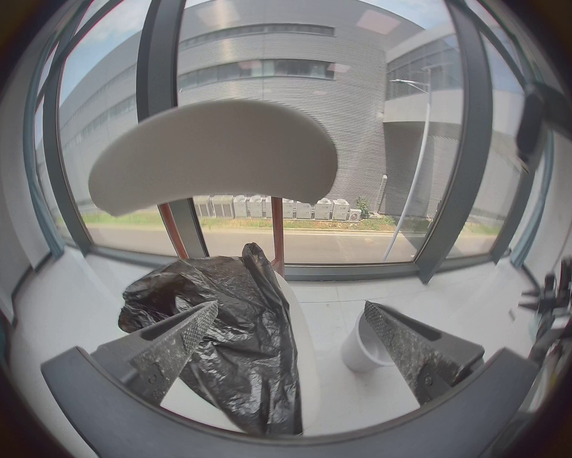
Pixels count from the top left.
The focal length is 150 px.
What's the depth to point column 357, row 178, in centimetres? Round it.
61 cm

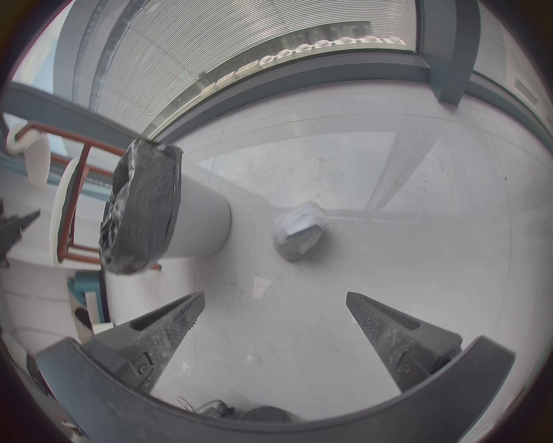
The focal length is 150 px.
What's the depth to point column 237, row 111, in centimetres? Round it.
44 cm

